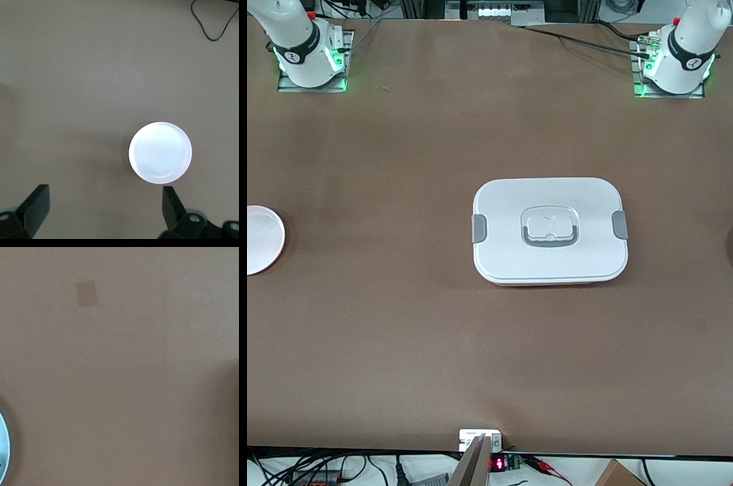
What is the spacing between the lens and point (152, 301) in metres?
0.551

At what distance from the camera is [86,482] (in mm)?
549

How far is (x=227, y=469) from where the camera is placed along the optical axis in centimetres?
55.7

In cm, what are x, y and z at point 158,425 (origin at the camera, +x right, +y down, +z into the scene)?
(4.9, 7.6, 55.2)

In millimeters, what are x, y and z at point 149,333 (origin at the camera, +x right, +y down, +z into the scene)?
(37, -40, 551)

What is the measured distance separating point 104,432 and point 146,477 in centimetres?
8.0

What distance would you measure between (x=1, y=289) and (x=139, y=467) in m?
0.285

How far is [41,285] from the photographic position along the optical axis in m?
0.544

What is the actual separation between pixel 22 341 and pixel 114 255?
15.5cm

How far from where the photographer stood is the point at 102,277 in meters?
0.548

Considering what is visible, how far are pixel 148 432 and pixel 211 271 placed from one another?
0.213m

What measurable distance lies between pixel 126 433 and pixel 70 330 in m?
0.148

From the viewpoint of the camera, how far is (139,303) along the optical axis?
1.805 ft

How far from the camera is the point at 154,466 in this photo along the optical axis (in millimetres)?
553

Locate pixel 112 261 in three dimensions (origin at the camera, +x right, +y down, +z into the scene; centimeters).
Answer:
(-0.9, -12.7, 54.8)

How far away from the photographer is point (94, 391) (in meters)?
0.548

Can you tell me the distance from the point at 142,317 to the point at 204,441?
0.574 feet

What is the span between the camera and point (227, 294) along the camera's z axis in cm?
55.5
